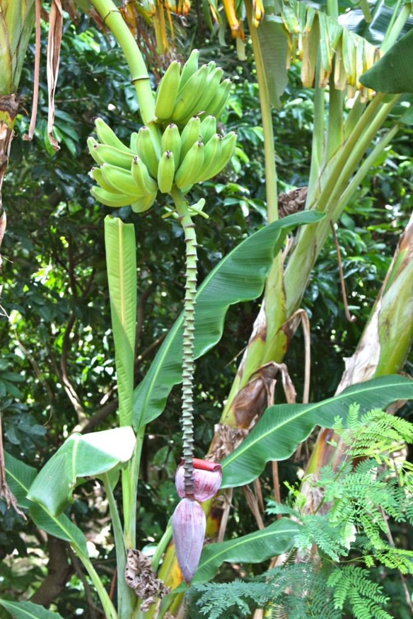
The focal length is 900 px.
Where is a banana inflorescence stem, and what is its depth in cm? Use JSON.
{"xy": [188, 340], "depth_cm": 212.5}
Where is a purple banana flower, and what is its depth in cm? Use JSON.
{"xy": [192, 514], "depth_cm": 219.6}
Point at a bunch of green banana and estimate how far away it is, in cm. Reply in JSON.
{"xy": [157, 161], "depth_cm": 221.2}
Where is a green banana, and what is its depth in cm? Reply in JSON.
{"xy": [167, 92], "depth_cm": 217.3}
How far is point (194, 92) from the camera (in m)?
2.276
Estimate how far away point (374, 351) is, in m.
3.001
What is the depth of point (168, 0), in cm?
276.0
